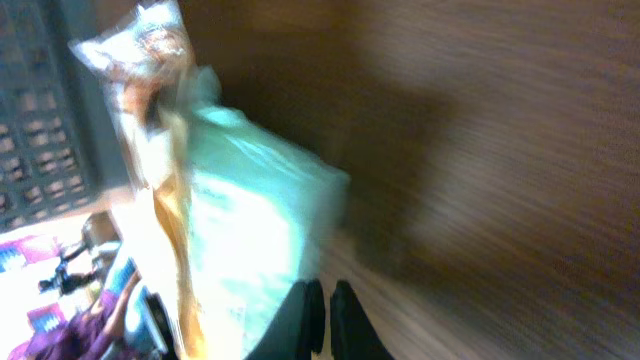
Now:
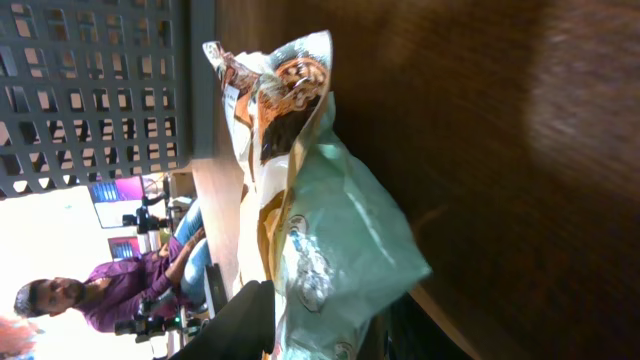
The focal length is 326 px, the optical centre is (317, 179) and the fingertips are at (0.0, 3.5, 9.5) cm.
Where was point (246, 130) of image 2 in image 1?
[130, 118]
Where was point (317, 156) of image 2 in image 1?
[208, 126]
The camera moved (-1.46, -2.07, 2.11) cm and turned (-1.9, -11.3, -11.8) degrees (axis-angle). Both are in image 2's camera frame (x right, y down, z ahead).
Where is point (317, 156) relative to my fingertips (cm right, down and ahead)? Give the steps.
In image 1: (208, 126)
Lens distortion: small
With the camera's turn undone = (208, 126) rotated by (1.9, 11.3, 11.8) degrees = (289, 103)
Parallax in y = 103 − 156 = -53 px
Pixels from centre = 103 − 179 = -76 px
Depth = (focal length × move down − pixels from centre × move ahead) ÷ parallax = (326 × (-2.07) − (-76) × 2.11) ÷ (-53) = (-674.82 − (-160.36)) ÷ (-53) = -514.46 ÷ (-53) = 9.7 cm
Right of the camera = (x − centre x) × depth ÷ focal length = (317 − 317) × 9.7 ÷ 326 = 0.0 cm
Down from the camera = (y − centre y) × depth ÷ focal length = (156 − 179) × 9.7 ÷ 326 = -0.7 cm
From the fingertips = (right, down, depth) − fingertips = (0.0, -0.7, 9.7) − (0.0, 3.5, 9.5) = (0.0, -4.2, 0.2) cm
Between the fingers? no
